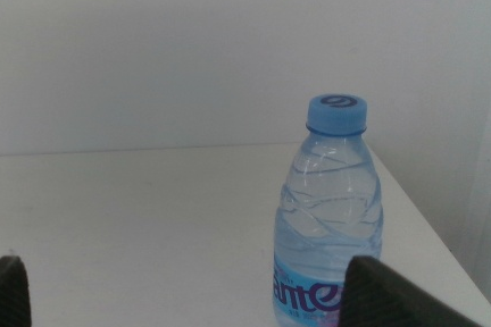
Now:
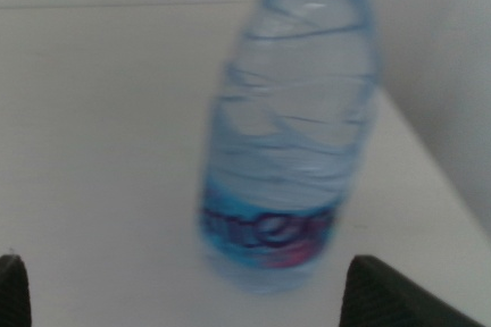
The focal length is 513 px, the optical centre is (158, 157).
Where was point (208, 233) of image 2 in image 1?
[278, 303]
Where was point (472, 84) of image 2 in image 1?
out of view
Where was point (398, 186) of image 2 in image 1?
[431, 281]
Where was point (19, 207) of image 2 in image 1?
[140, 290]
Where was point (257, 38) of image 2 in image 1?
[301, 171]
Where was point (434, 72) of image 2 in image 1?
[477, 193]
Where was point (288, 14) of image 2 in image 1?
[318, 158]
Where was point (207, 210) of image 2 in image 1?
[276, 286]
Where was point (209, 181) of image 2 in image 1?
[277, 264]
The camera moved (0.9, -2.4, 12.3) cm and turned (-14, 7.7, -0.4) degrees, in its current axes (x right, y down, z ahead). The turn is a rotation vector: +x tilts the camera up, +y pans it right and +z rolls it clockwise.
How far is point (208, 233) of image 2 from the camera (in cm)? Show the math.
Same point in image 1: (278, 303)
Lens distortion: small
With the camera's turn undone = (278, 303) rotated by (14, -7.7, 0.4) degrees = (203, 173)
Disparity in y = 173 − 233 = -60 px
Pixels from centre = 173 − 157 = 16 px
Depth = (focal length × move down − pixels from centre × move ahead) / disparity = (513 × (-2.4) − 16 × 12.3) / (-60) = (-1231.2 − 196.8) / (-60) = -1428 / (-60) = 23.8 cm
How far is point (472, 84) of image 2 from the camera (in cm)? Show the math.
Same point in image 1: out of view, so can't triangulate
Depth ≈ 49.8 cm
